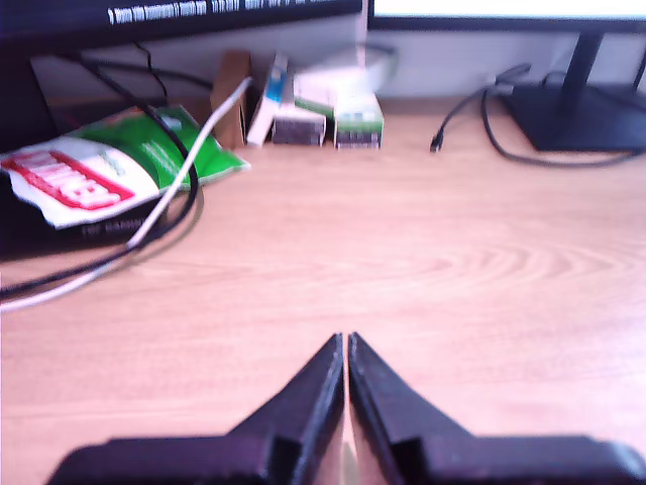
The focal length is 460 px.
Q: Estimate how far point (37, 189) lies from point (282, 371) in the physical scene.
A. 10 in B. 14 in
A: A. 10 in
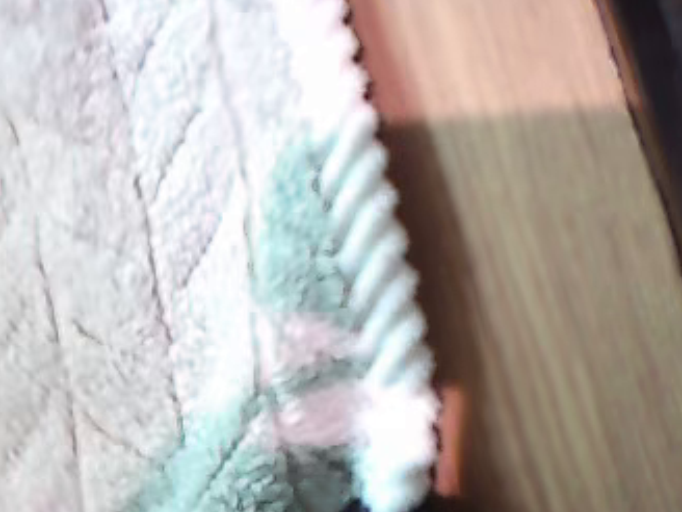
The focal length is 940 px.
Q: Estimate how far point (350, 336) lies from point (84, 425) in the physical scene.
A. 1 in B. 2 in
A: B. 2 in
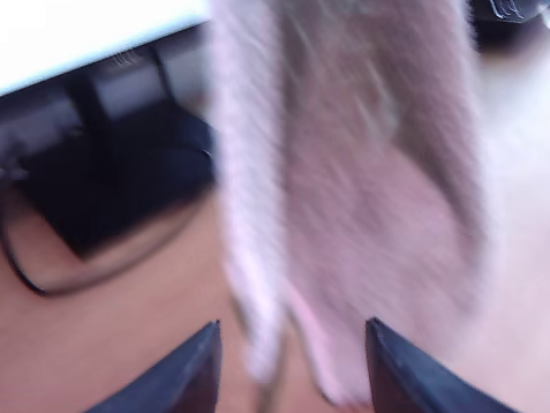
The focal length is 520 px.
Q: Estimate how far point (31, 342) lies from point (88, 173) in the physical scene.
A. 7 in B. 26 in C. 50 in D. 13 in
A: A. 7 in
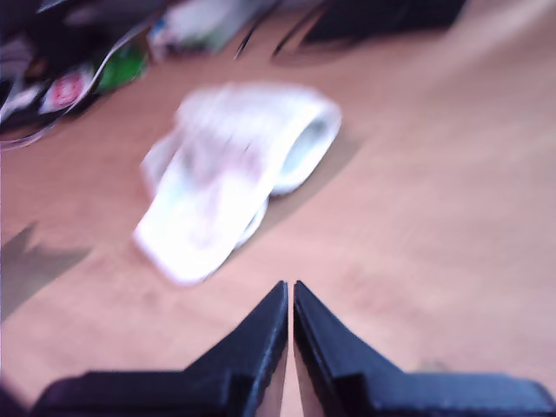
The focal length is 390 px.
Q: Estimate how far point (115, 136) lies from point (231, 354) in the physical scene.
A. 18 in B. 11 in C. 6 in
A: A. 18 in
